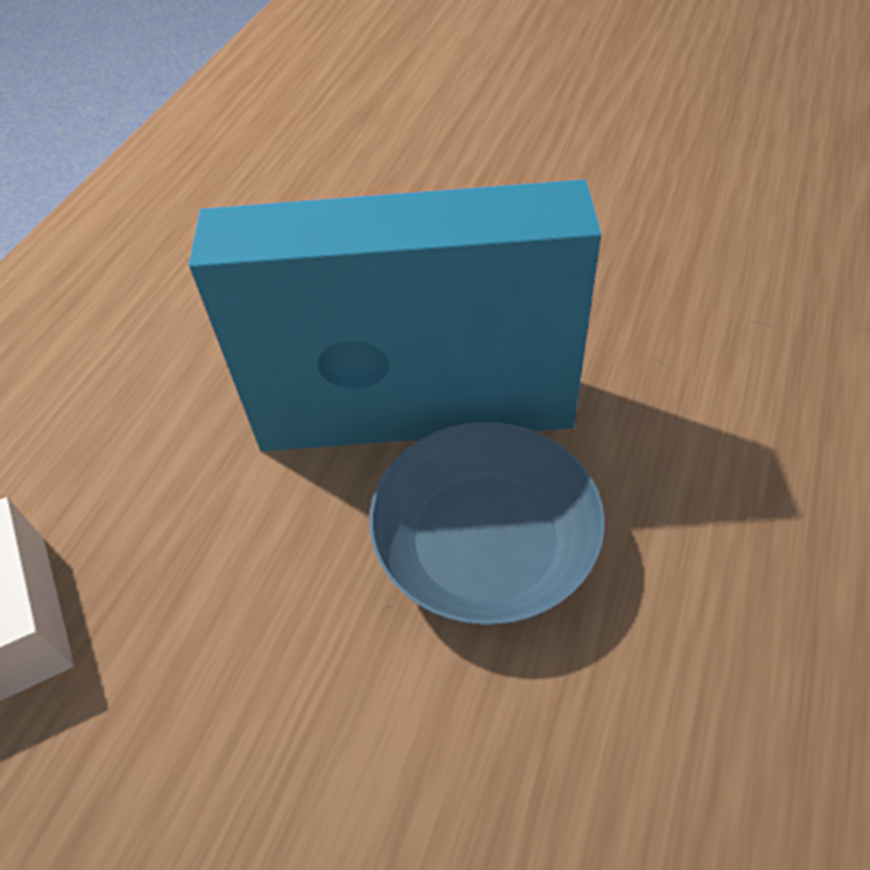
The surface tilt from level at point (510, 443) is 52 degrees.
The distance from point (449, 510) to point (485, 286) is 11 centimetres.
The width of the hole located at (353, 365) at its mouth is 3 centimetres.
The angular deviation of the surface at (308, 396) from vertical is 0 degrees.
